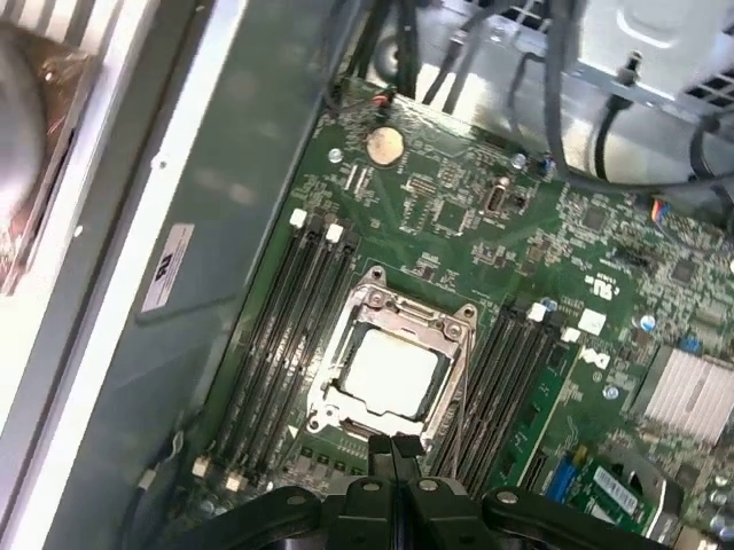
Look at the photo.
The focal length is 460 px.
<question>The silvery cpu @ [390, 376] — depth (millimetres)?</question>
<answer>253 millimetres</answer>
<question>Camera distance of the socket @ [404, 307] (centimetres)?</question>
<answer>25.3 centimetres</answer>
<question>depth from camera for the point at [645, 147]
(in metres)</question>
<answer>0.263 metres</answer>
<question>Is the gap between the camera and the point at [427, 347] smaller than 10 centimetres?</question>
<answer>no</answer>
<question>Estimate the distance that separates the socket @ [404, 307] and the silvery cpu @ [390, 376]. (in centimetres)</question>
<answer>3.9 centimetres</answer>
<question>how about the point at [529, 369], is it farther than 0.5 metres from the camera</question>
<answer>no</answer>
